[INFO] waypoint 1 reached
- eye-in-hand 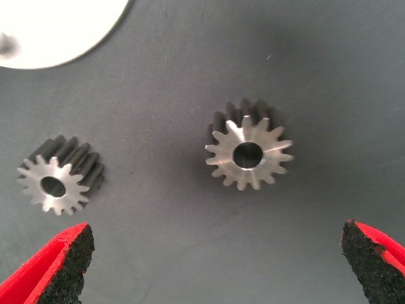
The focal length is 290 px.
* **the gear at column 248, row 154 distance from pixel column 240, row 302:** 6.0 inches.
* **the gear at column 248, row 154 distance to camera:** 5.9 inches.
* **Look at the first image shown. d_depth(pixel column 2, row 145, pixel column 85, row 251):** 3.4 inches.
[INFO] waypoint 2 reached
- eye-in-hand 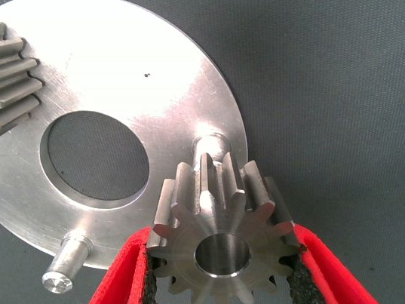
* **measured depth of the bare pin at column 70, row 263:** 5.3 inches.
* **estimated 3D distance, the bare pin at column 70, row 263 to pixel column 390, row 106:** 6.2 inches.
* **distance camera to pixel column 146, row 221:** 5.6 inches.
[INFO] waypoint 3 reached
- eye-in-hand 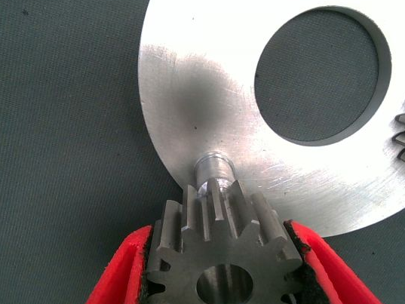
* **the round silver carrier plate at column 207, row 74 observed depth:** 4.2 inches.
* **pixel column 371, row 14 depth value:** 4.0 inches.
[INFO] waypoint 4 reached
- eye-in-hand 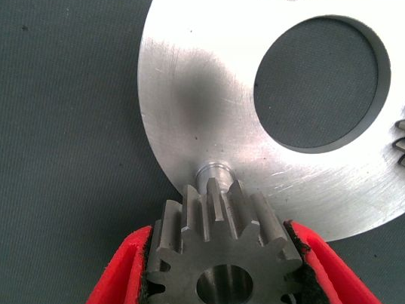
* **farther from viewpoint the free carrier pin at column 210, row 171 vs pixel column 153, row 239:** The free carrier pin at column 210, row 171.
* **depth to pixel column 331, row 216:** 4.9 inches.
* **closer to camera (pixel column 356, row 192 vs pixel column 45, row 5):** Pixel column 45, row 5.
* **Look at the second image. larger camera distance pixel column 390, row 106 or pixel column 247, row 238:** Pixel column 390, row 106.
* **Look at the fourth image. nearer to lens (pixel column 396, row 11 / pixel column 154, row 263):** Pixel column 154, row 263.
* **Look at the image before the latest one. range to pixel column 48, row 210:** 5.1 inches.
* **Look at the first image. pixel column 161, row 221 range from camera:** 7.8 inches.
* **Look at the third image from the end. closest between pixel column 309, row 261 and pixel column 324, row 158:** Pixel column 309, row 261.
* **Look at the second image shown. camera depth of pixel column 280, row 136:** 5.0 inches.
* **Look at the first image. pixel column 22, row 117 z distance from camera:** 6.6 inches.
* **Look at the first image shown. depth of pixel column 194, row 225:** 7.8 inches.
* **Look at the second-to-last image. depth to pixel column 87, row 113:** 4.5 inches.
